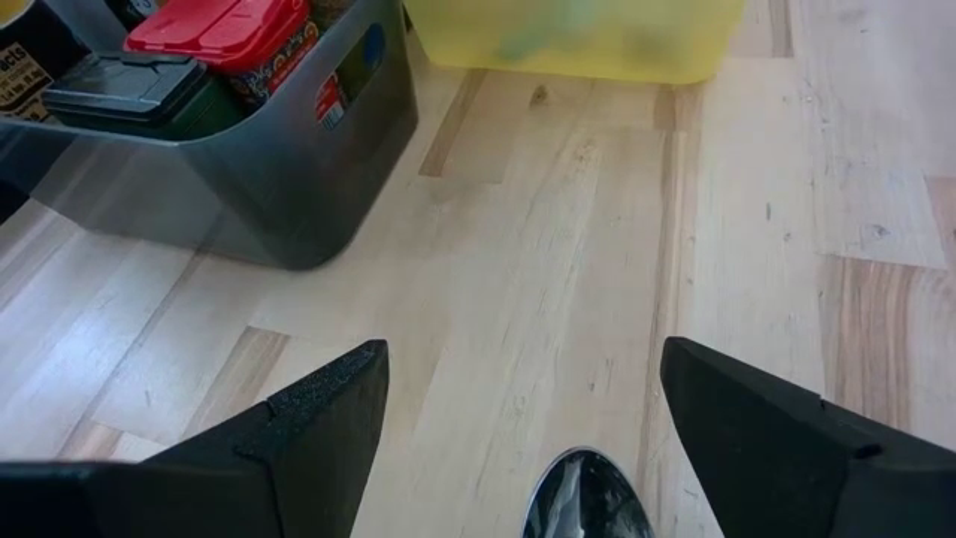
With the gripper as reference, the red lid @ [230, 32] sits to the left.
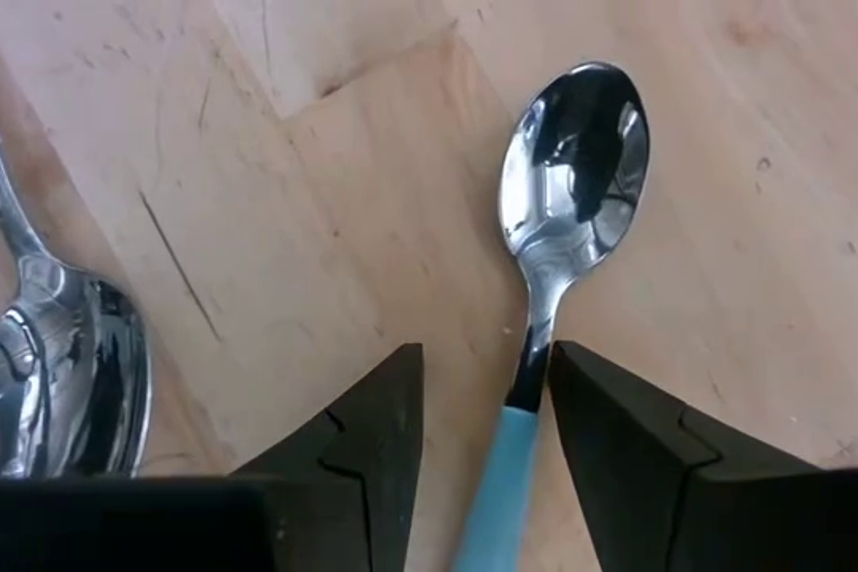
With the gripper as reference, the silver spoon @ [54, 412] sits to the left.
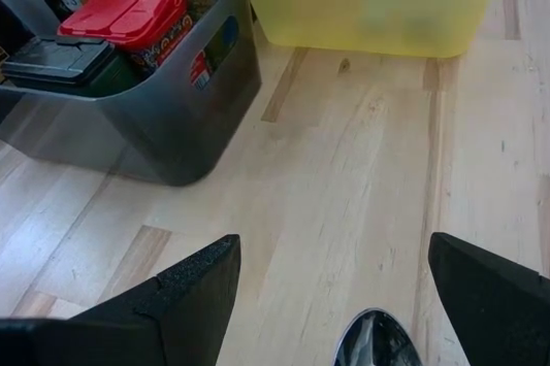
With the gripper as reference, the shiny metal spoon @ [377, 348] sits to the right.
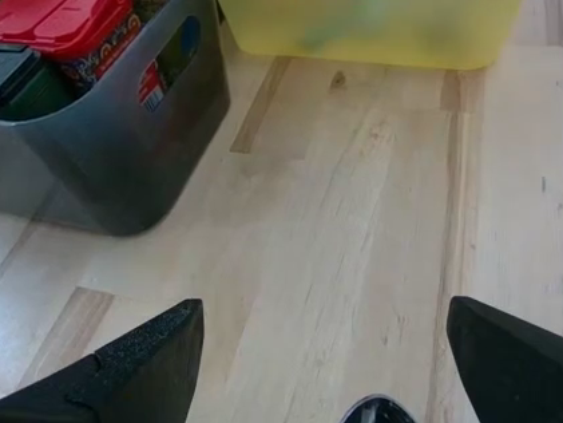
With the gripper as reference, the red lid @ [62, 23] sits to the left.
